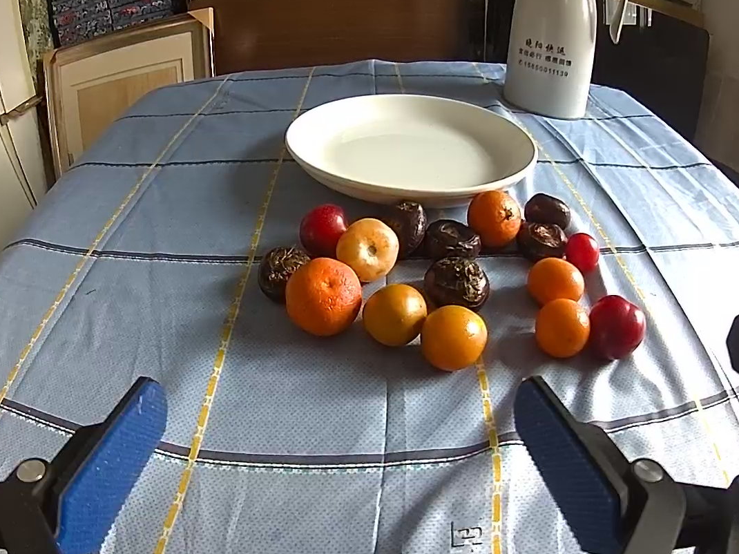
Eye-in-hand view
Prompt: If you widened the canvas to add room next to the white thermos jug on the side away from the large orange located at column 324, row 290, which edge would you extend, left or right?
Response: right

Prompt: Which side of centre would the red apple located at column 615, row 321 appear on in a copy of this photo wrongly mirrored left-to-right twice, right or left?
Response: right

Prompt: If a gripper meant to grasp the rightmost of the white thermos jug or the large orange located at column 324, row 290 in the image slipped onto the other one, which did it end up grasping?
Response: the large orange

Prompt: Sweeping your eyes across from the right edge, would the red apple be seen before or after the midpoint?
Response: before

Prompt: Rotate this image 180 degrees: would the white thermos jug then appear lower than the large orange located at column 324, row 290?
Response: yes

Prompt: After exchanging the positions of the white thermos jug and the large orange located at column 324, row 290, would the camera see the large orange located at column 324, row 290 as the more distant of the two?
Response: yes

